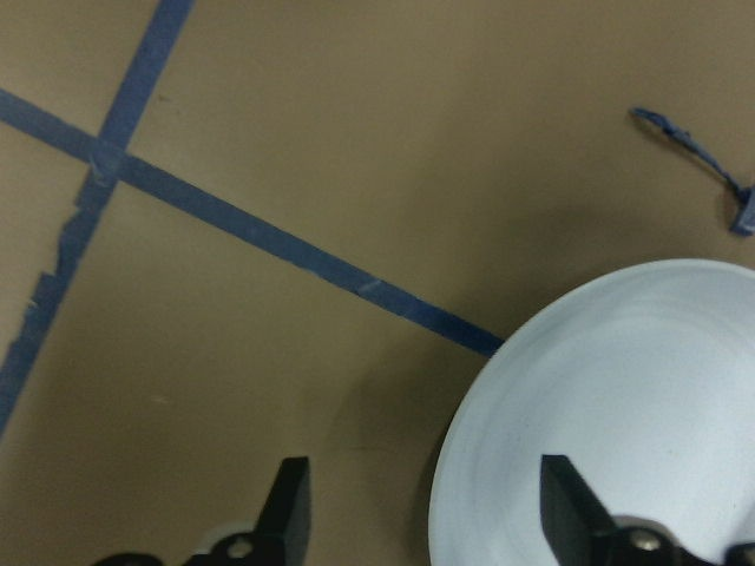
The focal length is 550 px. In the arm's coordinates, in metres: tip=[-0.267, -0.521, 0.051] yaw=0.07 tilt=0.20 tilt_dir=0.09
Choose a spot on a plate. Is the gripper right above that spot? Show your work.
Plate: at (628, 380)
Where the gripper would land: (380, 409)
Error right in the picture ≈ 0.112 m
Error up in the picture ≈ 0.004 m
Picture right, in the arm's axes = (cos(yaw), sin(yaw)) = (cos(0.07), sin(0.07)) = (0.998, 0.070)
Picture up, in the arm's axes = (-sin(yaw), cos(yaw)) = (-0.070, 0.998)
Move = error right × picture right + error up × picture up = 0.112 × (0.998, 0.070) + 0.004 × (-0.070, 0.998) = (0.111, 0.012) m
New position = tip + move = (-0.267, -0.521) + (0.111, 0.012) = (-0.156, -0.509) m
Distance to move = √(0.111² + 0.012²) = 0.112 m
Lined up (within 0.02 m)? 0.112 ≥ 0.02, so no
